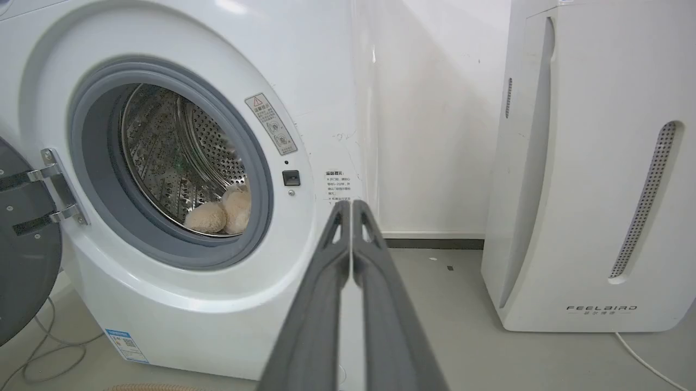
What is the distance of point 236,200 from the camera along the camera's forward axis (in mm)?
573

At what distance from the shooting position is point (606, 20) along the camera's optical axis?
35.5 centimetres

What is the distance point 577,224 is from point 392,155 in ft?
1.60

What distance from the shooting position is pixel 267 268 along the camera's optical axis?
443 mm

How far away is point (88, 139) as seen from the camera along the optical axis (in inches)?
16.07

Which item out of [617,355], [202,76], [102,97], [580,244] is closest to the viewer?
[202,76]

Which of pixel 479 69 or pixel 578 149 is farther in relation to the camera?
pixel 479 69

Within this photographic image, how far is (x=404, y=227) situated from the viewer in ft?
3.07

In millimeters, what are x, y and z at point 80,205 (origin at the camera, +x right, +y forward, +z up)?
(-465, 451, -19)

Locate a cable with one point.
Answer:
(49,353)

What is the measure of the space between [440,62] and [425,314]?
2.224ft

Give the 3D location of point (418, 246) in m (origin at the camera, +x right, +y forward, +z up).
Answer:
(0.257, 0.952, -0.188)

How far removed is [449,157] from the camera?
811 mm

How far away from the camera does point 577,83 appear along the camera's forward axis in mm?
393

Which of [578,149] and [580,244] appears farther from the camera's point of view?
[580,244]

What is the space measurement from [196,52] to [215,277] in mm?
360

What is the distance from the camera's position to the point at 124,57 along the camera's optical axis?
0.33 metres

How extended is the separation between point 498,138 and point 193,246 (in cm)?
68.7
